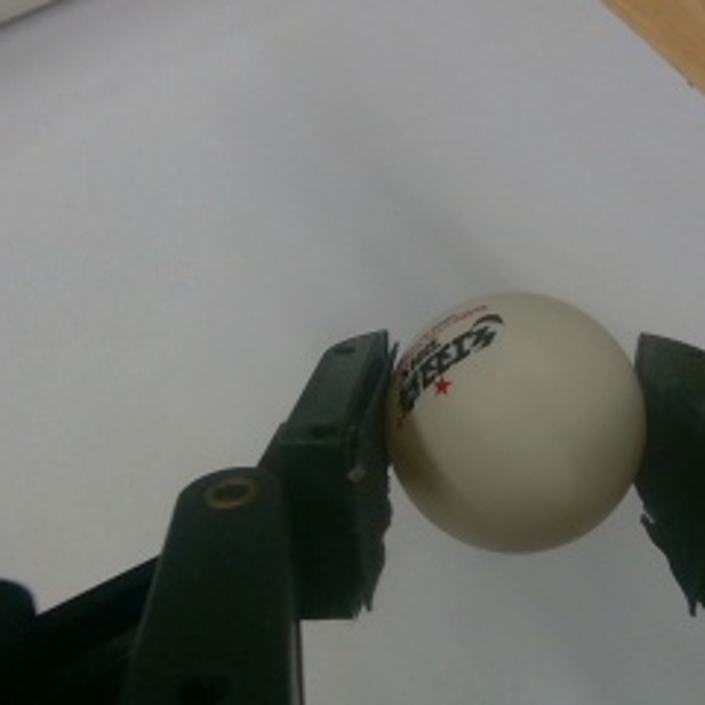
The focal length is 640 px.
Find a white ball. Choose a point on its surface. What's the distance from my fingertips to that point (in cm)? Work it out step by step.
Where the fingertips would meet: at (498, 389), depth ≈ 11.2 cm
White ball: at (512, 421), depth ≈ 8.5 cm
Forward = object depth - fingertip depth = 8.5 - 11.2 = -2.7 cm
Right of the fingertips ≈ 0.0 cm
Down from the fingertips ≈ 0.3 cm
Total distance = √(forward² + right² + down²) = √((-2.7)² + 0.0² + 0.3²) = 2.7 cm
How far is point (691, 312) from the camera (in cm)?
30.1
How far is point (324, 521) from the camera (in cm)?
7.6
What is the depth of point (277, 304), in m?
0.274
